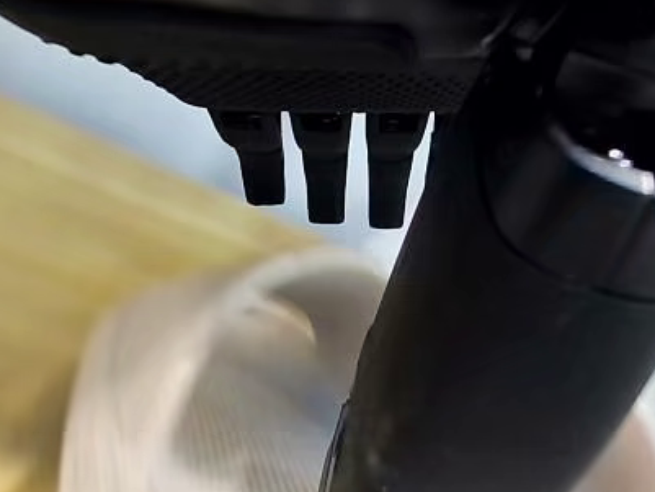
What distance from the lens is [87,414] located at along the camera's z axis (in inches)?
5.69

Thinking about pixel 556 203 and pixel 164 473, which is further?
pixel 164 473

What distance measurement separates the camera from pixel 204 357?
153mm

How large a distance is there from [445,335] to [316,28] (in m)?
0.041

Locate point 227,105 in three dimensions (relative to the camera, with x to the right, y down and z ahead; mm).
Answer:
(-17, -24, 85)

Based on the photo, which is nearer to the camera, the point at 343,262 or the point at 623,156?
the point at 623,156

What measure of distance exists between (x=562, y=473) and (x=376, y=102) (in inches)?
2.45

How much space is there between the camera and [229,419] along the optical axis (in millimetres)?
148

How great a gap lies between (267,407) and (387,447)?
8.3 cm

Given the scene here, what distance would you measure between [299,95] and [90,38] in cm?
3.0

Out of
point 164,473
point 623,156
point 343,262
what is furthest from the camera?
point 343,262

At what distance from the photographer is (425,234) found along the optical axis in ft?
0.210

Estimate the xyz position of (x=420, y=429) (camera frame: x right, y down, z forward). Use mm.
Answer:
(14, 27, 74)

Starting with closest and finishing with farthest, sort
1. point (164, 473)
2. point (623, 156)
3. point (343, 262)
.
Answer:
point (623, 156) < point (164, 473) < point (343, 262)

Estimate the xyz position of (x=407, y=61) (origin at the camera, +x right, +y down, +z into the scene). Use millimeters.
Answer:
(10, -23, 60)

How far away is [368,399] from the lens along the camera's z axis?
0.271ft

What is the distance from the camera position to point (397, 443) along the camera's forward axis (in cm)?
7.9

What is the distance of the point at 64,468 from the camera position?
13.9cm

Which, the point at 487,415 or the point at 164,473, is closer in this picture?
the point at 487,415

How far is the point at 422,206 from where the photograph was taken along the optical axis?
0.066 m

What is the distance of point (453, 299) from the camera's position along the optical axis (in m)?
0.060

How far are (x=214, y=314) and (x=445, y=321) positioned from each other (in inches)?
4.10

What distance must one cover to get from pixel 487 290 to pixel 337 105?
42mm
